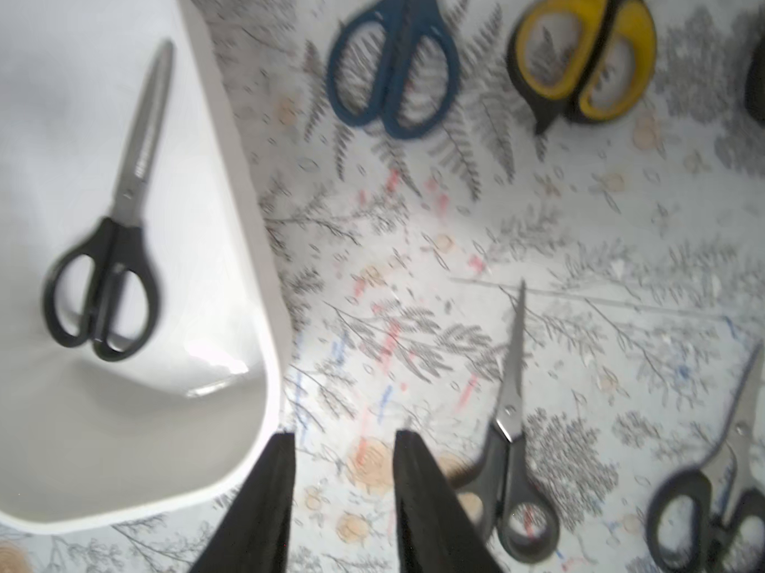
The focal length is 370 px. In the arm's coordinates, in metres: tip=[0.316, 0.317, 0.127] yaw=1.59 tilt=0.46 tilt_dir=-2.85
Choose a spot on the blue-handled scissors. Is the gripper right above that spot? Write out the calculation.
Blue-handled scissors: pixel (406, 14)
Going straight down, the gripper lands at: (371, 333)
Gap right in the image ≈ 0.016 m
Gap up in the image ≈ 0.156 m
Image right, in the arm's axes = (cos(yaw), sin(yaw)) = (cos(1.59), sin(1.59)) = (-0.019, 1.000)
Image up, in the arm's axes = (-sin(yaw), cos(yaw)) = (-1.000, -0.019)
Move = gap right × image right + gap up × image up = 0.016 × (-0.019, 1.000) + 0.156 × (-1.000, -0.019) = (-0.156, 0.013) m
Target = tip + move = (0.316, 0.317) + (-0.156, 0.013) = (0.160, 0.330) m
Distance to move = √((-0.156)² + 0.013²) = 0.157 m
Lined up (within 0.02 m)? 0.157 ≥ 0.02, so no
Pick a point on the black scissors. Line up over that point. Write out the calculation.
Black scissors: pixel (113, 245)
Going straight down, the gripper lands at: (371, 333)
Gap right in the image ≈ -0.148 m
Gap up in the image ≈ 0.044 m
Image right, in the arm's axes = (cos(yaw), sin(yaw)) = (cos(1.59), sin(1.59)) = (-0.019, 1.000)
Image up, in the arm's axes = (-sin(yaw), cos(yaw)) = (-1.000, -0.019)
Move = gap right × image right + gap up × image up = -0.148 × (-0.019, 1.000) + 0.044 × (-1.000, -0.019) = (-0.041, -0.149) m
Target = tip + move = (0.316, 0.317) + (-0.041, -0.149) = (0.275, 0.168) m
Distance to move = √((-0.041)² + (-0.149)²) = 0.155 m
Lined up to begin with (within 0.02 m)? 0.155 ≥ 0.02, so no
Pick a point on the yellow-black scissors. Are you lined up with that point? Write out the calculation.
Yellow-black scissors: pixel (602, 0)
Going straight down, the gripper lands at: (371, 333)
Gap right in the image ≈ 0.106 m
Gap up in the image ≈ 0.155 m
Image right, in the arm's axes = (cos(yaw), sin(yaw)) = (cos(1.59), sin(1.59)) = (-0.019, 1.000)
Image up, in the arm's axes = (-sin(yaw), cos(yaw)) = (-1.000, -0.019)
Move = gap right × image right + gap up × image up = 0.106 × (-0.019, 1.000) + 0.155 × (-1.000, -0.019) = (-0.157, 0.103) m
Target = tip + move = (0.316, 0.317) + (-0.157, 0.103) = (0.159, 0.420) m
Distance to move = √((-0.157)² + 0.103²) = 0.188 m
Lined up (within 0.02 m)? 0.188 ≥ 0.02, so no
